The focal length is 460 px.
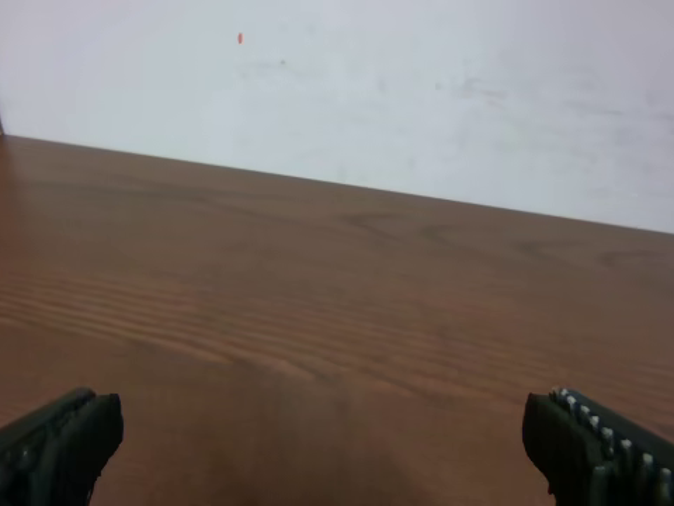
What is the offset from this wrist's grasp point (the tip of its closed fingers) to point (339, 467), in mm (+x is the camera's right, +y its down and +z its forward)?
(4, 90, 168)

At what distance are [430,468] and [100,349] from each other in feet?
0.773

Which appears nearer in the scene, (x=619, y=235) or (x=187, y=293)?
(x=187, y=293)

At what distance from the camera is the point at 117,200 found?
19.98 inches

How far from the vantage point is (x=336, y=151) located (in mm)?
597

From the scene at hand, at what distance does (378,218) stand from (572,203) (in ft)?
0.866

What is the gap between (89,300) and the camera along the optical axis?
359 millimetres

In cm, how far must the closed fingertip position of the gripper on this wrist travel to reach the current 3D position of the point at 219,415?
21.2

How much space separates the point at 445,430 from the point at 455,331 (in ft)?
0.338

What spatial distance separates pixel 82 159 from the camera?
0.592m

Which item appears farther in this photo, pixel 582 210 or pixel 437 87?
pixel 582 210

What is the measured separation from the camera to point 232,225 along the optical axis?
0.487 metres

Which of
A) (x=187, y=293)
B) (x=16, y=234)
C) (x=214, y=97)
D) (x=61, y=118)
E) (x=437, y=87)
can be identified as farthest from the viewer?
(x=61, y=118)

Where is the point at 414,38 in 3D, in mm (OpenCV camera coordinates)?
(88, -243, 519)

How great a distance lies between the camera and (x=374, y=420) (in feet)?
0.965

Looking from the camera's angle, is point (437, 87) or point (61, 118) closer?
point (437, 87)

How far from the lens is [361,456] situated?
27.1 cm

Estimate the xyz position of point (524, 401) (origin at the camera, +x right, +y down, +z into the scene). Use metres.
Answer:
(0.132, 0.105, 0.324)

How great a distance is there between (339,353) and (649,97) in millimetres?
472

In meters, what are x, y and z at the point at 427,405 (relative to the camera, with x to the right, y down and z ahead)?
(0.061, 0.103, 0.309)

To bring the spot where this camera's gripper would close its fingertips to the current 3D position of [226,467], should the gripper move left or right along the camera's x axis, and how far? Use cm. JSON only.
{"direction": "left", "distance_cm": 5.9}

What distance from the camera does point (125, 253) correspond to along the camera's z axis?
0.420m

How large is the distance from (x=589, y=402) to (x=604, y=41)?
547 millimetres

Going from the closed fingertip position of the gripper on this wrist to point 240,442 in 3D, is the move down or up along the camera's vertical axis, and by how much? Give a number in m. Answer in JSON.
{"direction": "down", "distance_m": 0.079}

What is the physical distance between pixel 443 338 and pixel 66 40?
57.5 cm

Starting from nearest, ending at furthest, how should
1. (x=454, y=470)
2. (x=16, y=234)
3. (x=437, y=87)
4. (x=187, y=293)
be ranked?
1. (x=454, y=470)
2. (x=187, y=293)
3. (x=16, y=234)
4. (x=437, y=87)

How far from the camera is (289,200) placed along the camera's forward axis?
55.4 cm
